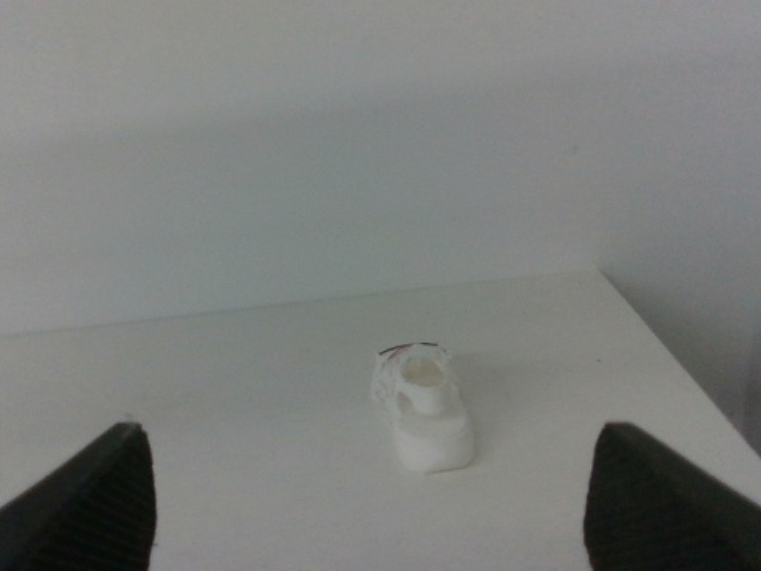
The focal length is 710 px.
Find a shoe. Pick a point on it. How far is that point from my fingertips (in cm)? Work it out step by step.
Where the fingertips would meet: pixel (366, 482), depth ≈ 11.9 cm
Shoe: pixel (424, 414), depth ≈ 41.8 cm
Forward = object depth − fingertip depth = 41.8 − 11.9 = 29.9 cm
Right of the fingertips ≈ 5.2 cm
Down from the fingertips ≈ 4.1 cm
Distance = √(forward² + right² + down²) = √(29.9² + 5.2² + 4.1²) = 30.6 cm
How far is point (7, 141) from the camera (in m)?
0.598
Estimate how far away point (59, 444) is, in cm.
49.6
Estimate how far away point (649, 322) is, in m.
0.680
